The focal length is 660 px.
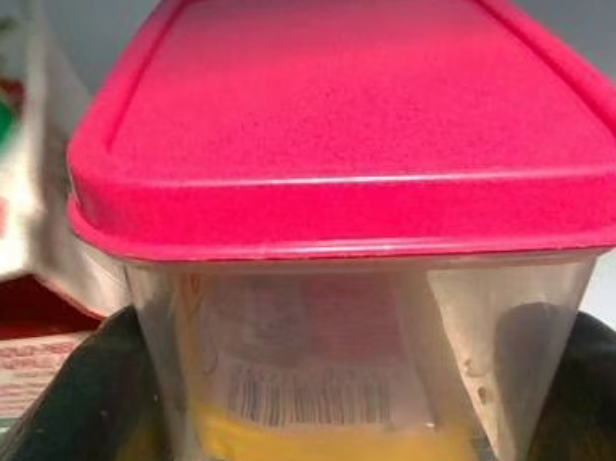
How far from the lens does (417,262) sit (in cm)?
6.5

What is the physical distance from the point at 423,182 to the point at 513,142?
0.041ft

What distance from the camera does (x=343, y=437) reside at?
0.089m

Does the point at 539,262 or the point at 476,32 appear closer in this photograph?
the point at 539,262

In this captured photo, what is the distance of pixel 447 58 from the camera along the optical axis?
0.301ft

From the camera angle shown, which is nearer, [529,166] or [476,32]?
[529,166]

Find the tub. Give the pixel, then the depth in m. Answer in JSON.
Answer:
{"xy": [359, 121], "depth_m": 0.073}

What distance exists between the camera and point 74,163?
6.5 centimetres

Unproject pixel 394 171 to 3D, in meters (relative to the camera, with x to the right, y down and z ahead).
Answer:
(0.008, -0.006, 0.063)

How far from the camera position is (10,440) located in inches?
2.51

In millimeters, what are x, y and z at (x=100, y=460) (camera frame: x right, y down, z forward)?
(-21, 23, 63)

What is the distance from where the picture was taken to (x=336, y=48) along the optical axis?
96mm

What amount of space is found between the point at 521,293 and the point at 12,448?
0.182 ft

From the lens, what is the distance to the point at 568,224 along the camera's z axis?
64mm

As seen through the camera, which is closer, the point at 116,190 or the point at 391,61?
the point at 116,190

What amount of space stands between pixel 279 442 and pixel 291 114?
1.76 inches

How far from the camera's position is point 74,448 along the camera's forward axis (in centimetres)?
6.3
